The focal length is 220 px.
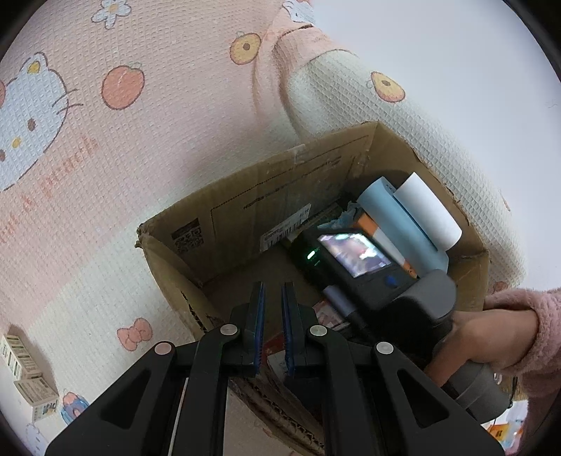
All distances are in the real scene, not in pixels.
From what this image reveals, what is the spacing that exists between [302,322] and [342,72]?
11.66 inches

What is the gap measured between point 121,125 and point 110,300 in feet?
0.775

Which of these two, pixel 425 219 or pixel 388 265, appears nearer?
pixel 388 265

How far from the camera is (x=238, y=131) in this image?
0.342 metres

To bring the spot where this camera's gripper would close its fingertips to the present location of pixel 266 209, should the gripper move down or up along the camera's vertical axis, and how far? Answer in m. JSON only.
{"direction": "up", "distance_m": 0.056}

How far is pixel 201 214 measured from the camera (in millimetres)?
134

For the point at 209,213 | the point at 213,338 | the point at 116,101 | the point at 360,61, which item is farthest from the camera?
the point at 360,61

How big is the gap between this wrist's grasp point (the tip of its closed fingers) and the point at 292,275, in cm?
17.2

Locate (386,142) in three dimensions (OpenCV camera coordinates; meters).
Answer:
(0.140, -0.117, 0.233)

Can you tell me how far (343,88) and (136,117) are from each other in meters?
0.280

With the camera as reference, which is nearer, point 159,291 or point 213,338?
point 213,338

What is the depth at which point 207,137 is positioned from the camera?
0.314 meters

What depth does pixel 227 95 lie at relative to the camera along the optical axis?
284 millimetres

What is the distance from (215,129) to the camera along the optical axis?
31.4cm

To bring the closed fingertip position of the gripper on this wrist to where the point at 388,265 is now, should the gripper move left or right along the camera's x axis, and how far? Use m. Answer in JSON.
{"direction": "right", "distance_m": 0.083}

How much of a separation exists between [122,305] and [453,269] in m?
0.450

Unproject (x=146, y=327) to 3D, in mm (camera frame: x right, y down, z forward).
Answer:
(-172, 122, 225)

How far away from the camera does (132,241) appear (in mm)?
266

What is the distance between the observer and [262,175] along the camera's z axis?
5.93 inches

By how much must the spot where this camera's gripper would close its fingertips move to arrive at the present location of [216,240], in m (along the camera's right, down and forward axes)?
(-0.049, -0.030, 0.040)

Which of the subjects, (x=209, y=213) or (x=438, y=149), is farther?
(x=438, y=149)

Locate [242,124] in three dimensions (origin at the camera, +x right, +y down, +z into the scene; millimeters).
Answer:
(-62, -192, 339)

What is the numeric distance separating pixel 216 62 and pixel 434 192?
1.158 ft

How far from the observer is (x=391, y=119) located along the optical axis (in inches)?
8.58

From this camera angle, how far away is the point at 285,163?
0.527ft

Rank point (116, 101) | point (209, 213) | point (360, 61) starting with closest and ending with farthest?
point (209, 213)
point (116, 101)
point (360, 61)

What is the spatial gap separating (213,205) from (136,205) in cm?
22.7
